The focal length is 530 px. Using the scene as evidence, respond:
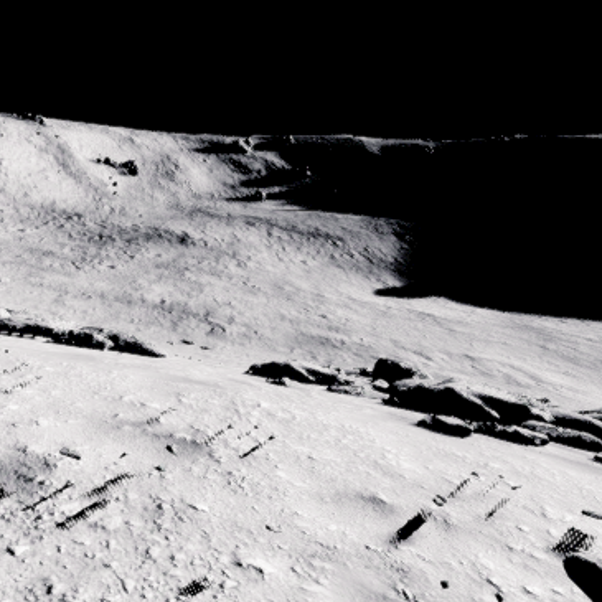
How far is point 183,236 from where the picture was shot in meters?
68.4

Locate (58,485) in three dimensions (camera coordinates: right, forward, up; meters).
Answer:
(-1.31, 2.96, -0.98)

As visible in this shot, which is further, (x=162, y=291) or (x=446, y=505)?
(x=162, y=291)

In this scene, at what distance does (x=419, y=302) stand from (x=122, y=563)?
5693 cm

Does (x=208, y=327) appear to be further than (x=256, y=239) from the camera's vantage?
No

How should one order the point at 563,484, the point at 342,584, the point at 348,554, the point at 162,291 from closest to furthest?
the point at 342,584 < the point at 348,554 < the point at 563,484 < the point at 162,291

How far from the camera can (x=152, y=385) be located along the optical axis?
17.2 feet

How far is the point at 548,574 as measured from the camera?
2.96 m

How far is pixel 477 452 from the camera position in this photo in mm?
4884

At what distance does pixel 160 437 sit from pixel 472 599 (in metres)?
2.25

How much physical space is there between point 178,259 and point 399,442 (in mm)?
54202

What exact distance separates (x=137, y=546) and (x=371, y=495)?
1581 mm

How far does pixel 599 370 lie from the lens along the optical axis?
34553 millimetres

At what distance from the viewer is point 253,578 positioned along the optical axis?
247 centimetres

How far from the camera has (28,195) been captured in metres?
76.1

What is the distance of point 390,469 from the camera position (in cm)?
410

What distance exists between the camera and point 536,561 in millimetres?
3082

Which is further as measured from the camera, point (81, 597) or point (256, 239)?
point (256, 239)

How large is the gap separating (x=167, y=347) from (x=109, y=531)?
2480 cm

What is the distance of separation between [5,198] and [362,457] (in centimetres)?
8192

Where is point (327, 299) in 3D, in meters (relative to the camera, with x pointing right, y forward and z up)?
(2.44, 49.41, 0.37)

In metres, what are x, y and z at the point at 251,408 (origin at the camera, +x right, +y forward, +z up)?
(-0.46, 5.04, -0.97)

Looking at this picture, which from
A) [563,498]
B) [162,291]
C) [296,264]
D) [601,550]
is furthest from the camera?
[296,264]
